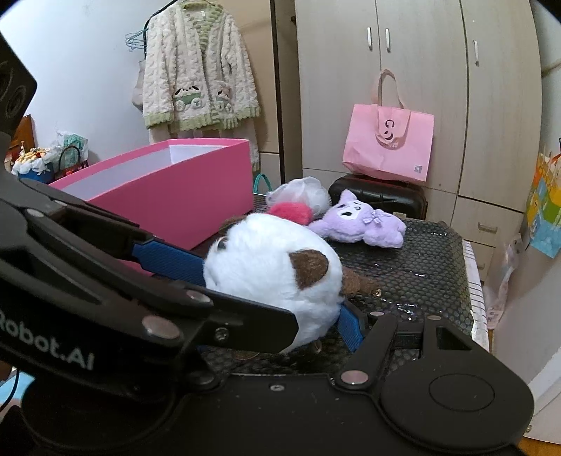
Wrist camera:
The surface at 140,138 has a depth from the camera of 1.388 meters.
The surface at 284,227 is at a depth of 0.118 meters.
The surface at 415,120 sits 0.748 meters from the camera.
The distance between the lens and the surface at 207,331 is 0.068 meters.
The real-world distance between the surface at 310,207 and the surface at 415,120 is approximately 0.707 meters.
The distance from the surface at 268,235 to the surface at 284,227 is 0.010 meters.
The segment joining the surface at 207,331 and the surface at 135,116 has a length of 1.708 meters.
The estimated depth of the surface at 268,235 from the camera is 0.112 meters.
